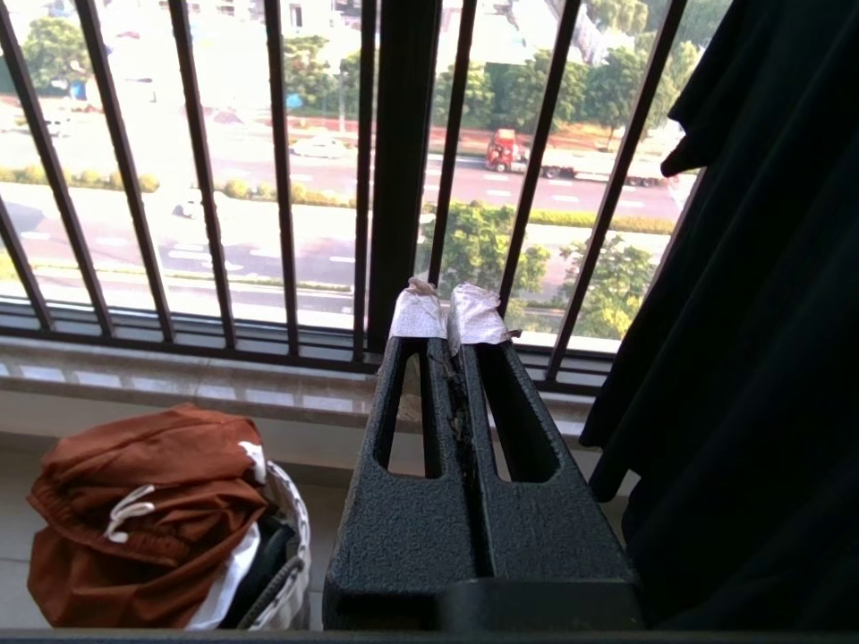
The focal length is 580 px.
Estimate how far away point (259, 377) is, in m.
1.178
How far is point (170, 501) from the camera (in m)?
0.730
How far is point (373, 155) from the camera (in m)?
0.892
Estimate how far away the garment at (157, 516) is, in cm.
72.5
